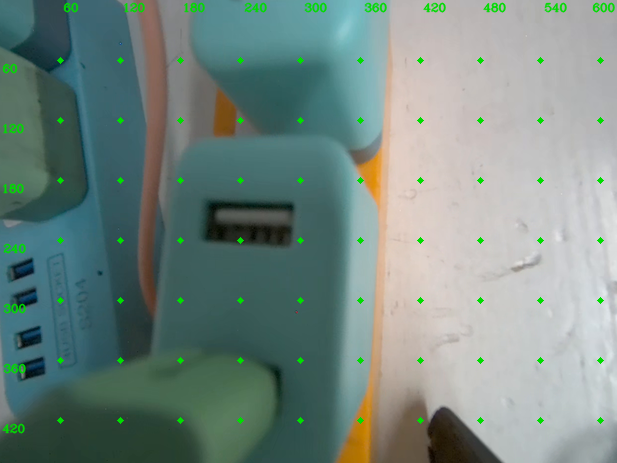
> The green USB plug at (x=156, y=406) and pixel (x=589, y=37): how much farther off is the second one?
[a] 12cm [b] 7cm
[b]
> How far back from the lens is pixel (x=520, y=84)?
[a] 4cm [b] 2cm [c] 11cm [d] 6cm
[c]
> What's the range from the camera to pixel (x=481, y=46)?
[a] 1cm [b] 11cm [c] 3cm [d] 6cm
[b]
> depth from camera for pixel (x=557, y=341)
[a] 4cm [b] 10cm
[b]
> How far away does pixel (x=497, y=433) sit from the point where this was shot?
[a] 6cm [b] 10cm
[b]
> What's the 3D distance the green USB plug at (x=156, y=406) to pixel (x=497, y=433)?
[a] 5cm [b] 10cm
[b]
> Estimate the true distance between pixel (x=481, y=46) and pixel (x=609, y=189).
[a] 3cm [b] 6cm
[b]
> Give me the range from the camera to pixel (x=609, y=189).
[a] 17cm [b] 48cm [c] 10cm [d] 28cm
[c]
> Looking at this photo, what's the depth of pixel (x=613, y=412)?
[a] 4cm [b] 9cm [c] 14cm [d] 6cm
[b]
